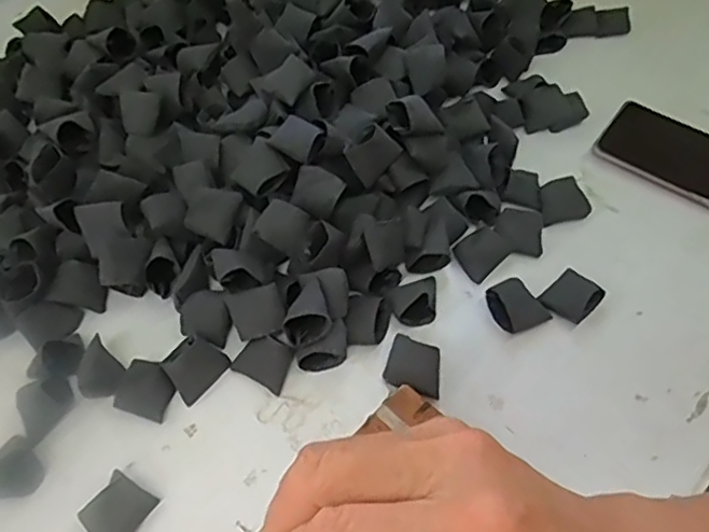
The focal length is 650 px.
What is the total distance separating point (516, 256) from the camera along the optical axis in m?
0.514

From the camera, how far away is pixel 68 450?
0.434m

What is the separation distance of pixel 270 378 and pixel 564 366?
0.208 m

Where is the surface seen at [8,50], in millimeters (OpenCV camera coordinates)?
(-357, -222, 666)

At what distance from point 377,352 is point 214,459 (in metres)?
0.133

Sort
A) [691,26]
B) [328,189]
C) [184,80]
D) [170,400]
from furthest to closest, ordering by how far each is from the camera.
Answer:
1. [691,26]
2. [184,80]
3. [328,189]
4. [170,400]

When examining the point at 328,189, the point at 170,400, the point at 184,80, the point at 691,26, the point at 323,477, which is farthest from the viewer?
the point at 691,26

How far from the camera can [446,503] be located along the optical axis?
0.498ft

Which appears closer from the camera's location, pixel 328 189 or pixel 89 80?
pixel 328 189

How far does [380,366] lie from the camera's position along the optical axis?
0.459 m

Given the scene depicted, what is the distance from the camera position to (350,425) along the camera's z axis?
44.1cm

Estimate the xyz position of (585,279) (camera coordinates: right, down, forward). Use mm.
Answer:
(177, 10, 496)

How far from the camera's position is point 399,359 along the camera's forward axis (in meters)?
0.455

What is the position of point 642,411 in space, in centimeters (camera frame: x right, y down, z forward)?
(19.7, 10.0, 44.1)

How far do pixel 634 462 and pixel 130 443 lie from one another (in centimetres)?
33.3

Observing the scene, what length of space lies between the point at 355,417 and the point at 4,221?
1.060ft

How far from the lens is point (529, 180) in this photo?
56.0 centimetres

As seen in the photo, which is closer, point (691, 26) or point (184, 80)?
point (184, 80)

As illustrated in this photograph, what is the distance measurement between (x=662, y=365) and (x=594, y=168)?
19.6cm

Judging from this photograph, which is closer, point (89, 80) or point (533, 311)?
point (533, 311)

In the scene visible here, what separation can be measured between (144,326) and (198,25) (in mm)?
353

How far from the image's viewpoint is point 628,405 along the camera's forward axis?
0.445 metres

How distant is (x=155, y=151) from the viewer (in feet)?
1.795
